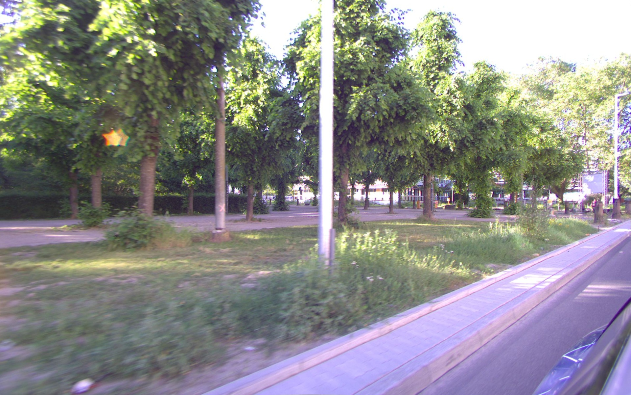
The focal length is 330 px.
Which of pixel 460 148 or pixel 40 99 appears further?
pixel 460 148

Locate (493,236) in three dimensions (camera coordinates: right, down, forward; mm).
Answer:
(4751, 1063, 8497)

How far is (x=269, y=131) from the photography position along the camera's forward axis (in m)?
12.2

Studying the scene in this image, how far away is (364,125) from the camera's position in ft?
36.2

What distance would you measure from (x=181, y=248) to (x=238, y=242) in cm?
155

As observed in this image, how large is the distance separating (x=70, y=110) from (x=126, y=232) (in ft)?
20.3

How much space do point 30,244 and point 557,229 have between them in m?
15.5

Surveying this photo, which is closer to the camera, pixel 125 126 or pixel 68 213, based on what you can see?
pixel 125 126

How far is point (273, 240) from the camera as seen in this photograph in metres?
9.59

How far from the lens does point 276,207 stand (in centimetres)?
3377

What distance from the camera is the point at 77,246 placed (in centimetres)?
796

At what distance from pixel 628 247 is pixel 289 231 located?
1018 centimetres

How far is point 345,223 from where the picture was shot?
12.1 m

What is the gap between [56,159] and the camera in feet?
58.0

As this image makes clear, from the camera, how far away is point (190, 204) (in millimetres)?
22634

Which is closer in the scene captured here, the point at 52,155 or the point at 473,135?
the point at 473,135

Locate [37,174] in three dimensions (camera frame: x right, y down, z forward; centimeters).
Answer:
(-1823, -122, 2176)

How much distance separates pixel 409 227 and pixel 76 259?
10.5 metres

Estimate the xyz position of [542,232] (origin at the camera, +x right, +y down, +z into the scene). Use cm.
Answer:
(644, 104, 910)

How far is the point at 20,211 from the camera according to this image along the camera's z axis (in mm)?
20491

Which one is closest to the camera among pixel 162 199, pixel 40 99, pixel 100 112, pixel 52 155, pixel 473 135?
pixel 100 112

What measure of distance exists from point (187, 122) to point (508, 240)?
62.2 ft

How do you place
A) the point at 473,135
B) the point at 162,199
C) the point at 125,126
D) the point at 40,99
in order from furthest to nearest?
1. the point at 162,199
2. the point at 473,135
3. the point at 40,99
4. the point at 125,126
